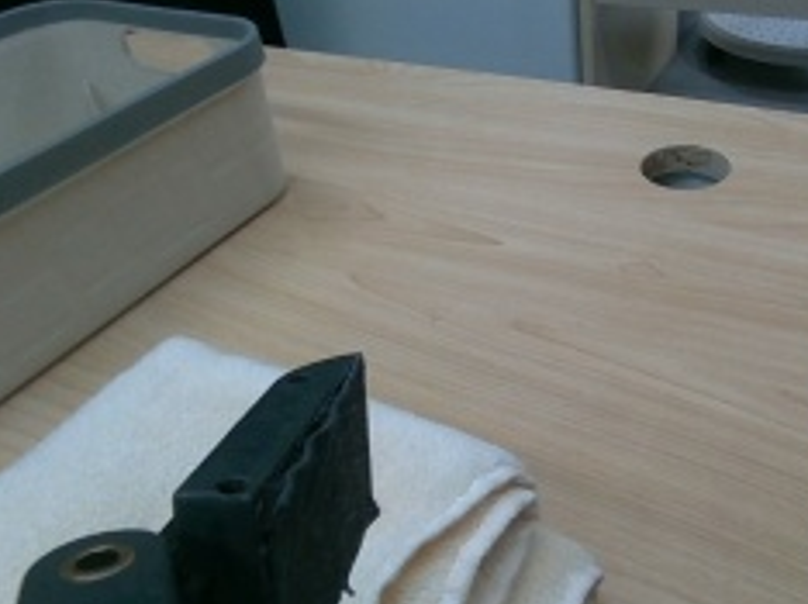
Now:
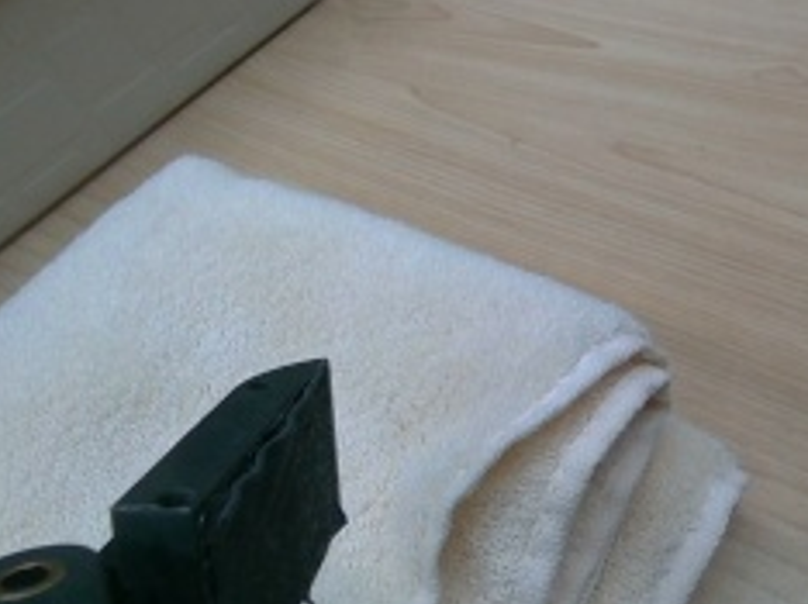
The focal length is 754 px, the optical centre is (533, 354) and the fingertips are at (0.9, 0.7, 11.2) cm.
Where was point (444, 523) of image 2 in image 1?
[375, 602]
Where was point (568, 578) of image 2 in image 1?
out of view
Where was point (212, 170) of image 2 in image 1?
[198, 349]
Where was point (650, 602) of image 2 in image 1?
out of view
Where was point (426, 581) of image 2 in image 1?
out of view
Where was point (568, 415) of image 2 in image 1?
[463, 523]
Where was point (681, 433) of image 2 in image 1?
[550, 538]
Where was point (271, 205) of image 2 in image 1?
[247, 375]
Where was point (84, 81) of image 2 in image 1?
[82, 271]
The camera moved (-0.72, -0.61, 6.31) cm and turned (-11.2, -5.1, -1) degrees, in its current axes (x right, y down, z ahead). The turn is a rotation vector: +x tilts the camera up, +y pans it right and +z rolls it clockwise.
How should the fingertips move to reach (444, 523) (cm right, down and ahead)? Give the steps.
Match in image 1: (375, 602)
Lens distortion: small
Without the rotation = (375, 602) rotated by (11.2, 5.1, 1) degrees = (447, 442)
Parallax in y = 442 - 523 = -81 px
Pixels from centre = 442 - 354 = 88 px
Depth = (focal length * move down - pixels from centre * move ahead) / parallax = (754 * (-0.61) - 88 * 6.31) / (-81) = (-459.94 - 555.28) / (-81) = -1015.22 / (-81) = 12.5 cm
Right of the camera = (x - centre x) * depth / focal length = (444 - 533) * 12.5 / 754 = -1.5 cm
Down from the camera = (y - centre y) * depth / focal length = (523 - 354) * 12.5 / 754 = 2.8 cm
From the fingertips = (right, down, depth) - fingertips = (-1.5, 2.8, 12.5) - (0.9, 0.7, 11.2) = (-2.4, 2.1, 1.3) cm
Is that point where the fingertips would close? no
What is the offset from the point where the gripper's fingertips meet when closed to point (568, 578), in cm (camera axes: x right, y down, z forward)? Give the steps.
Match in image 1: out of view, so can't triangulate
Depth by eye ≈ 13.6 cm
Right of the camera = (x - centre x) * depth / focal length = (568 - 533) * 13.6 / 754 = 0.6 cm
Down from the camera = (y - centre y) * depth / focal length = (578 - 354) * 13.6 / 754 = 4.0 cm
From the fingertips = (right, down, depth) - fingertips = (0.6, 4.0, 13.6) - (0.9, 0.7, 11.2) = (-0.3, 3.3, 2.4) cm
Is that point where the fingertips would close? no
